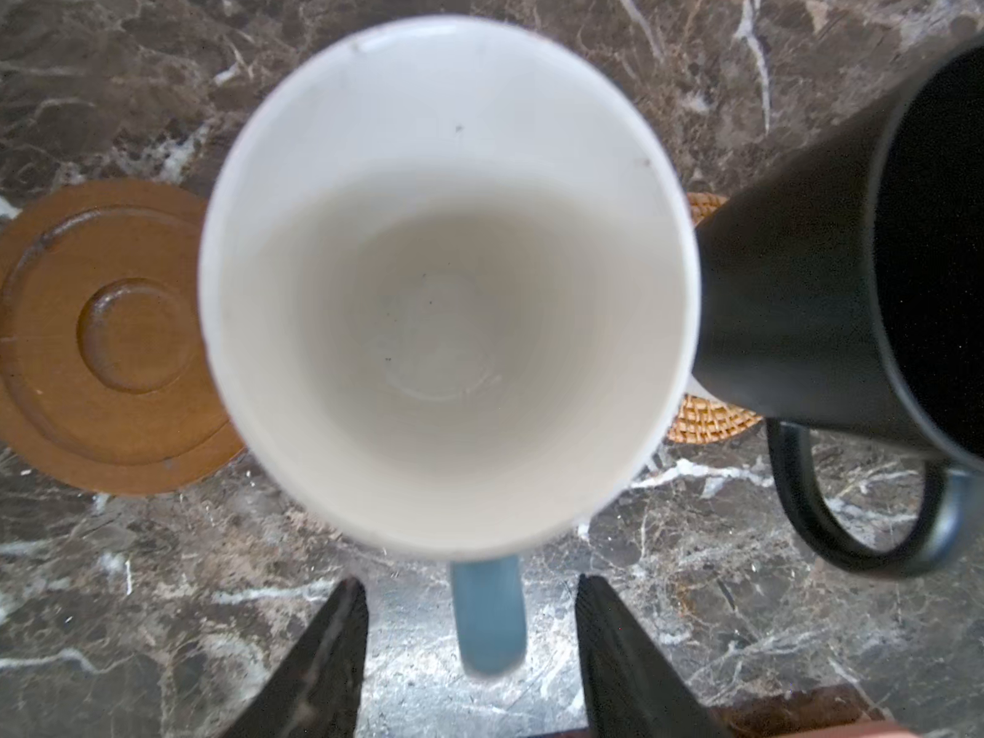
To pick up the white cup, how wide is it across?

3.2 in.

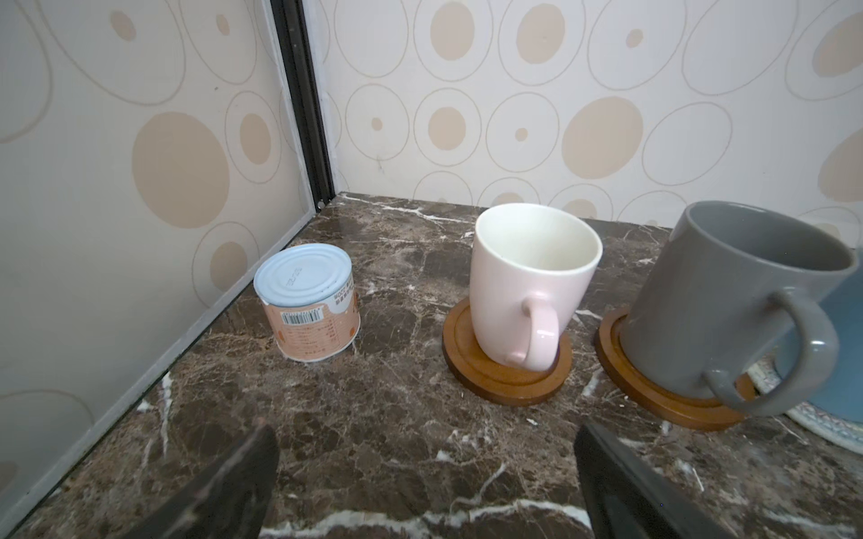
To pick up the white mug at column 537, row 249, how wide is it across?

2.8 in.

